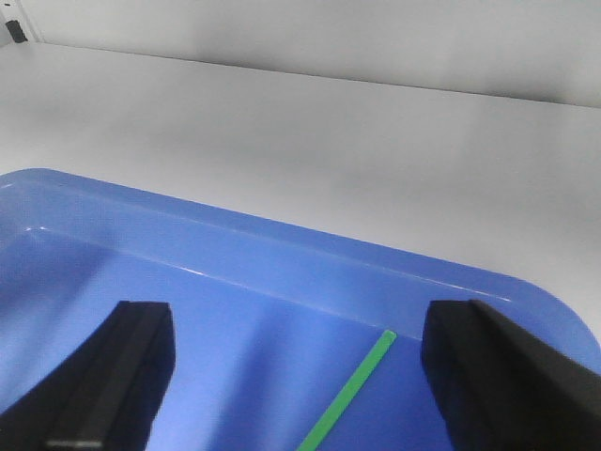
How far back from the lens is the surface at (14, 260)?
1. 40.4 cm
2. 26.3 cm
2
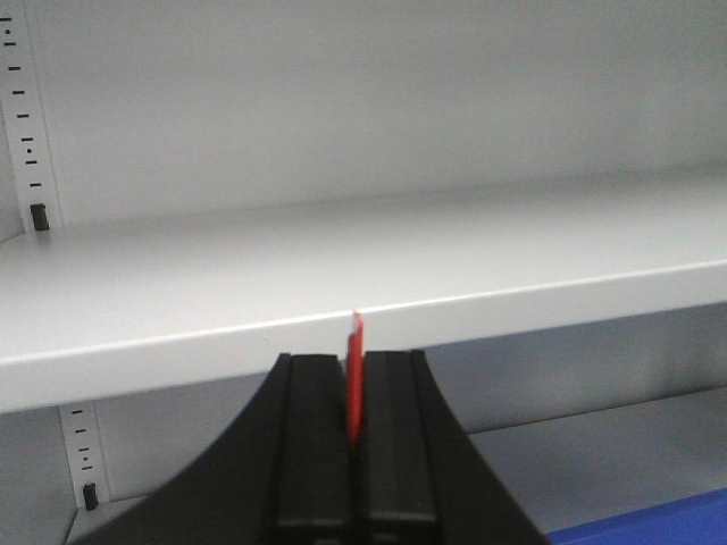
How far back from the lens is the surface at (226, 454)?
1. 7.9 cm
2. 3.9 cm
1
